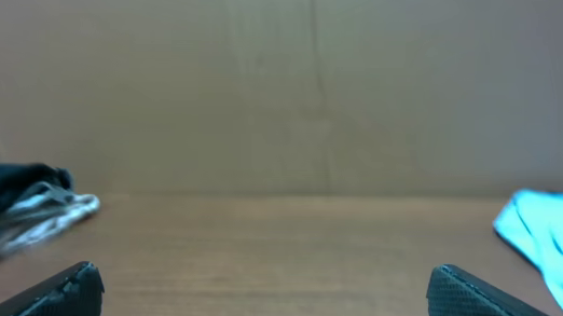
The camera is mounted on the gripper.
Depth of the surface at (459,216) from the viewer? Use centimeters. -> 55 cm
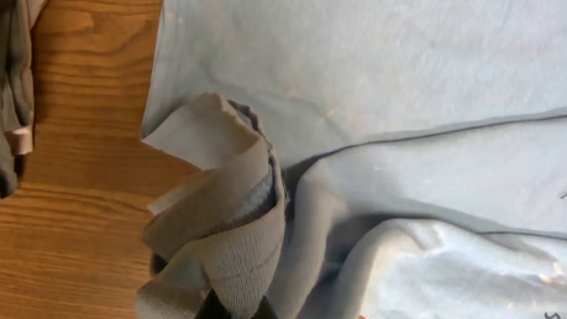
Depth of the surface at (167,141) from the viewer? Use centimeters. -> 28 cm
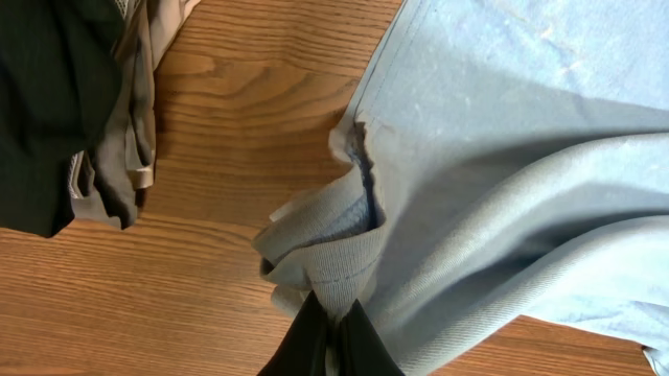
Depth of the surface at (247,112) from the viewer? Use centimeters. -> 25 cm
